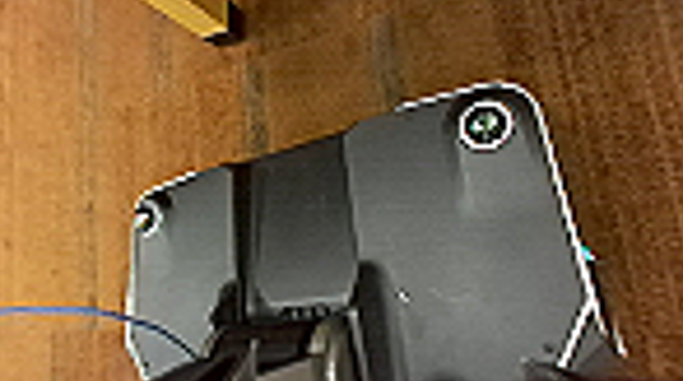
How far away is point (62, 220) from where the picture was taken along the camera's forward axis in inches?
48.77

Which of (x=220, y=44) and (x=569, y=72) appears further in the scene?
(x=220, y=44)

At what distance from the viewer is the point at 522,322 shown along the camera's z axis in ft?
1.351

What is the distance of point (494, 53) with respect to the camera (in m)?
0.737

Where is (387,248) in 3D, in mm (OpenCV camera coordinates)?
(53, 67, 485)

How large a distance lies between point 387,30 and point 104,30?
0.920 m

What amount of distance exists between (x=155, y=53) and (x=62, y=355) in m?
0.892

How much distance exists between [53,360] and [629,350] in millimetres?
1388

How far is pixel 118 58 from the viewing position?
1.187 metres

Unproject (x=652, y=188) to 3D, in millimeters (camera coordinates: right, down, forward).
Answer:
(450, -4, 625)

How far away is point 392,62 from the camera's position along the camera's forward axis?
814 millimetres

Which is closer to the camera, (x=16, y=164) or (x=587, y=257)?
(x=587, y=257)

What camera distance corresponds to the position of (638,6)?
0.653 metres

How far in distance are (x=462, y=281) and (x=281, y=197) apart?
283 millimetres

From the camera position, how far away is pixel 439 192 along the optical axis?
0.470 m

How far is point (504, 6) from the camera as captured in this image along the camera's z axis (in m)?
0.737

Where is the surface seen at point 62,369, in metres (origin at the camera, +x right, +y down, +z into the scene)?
(-0.787, 0.507, 1.158)

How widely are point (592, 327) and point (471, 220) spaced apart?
0.142 m

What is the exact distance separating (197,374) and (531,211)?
0.390 metres

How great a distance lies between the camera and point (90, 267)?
3.787ft

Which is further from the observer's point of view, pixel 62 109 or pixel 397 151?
pixel 62 109

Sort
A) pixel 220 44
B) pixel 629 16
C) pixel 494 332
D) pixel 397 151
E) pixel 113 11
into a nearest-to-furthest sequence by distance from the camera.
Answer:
1. pixel 494 332
2. pixel 397 151
3. pixel 629 16
4. pixel 220 44
5. pixel 113 11

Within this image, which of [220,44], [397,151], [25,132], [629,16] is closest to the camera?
[397,151]
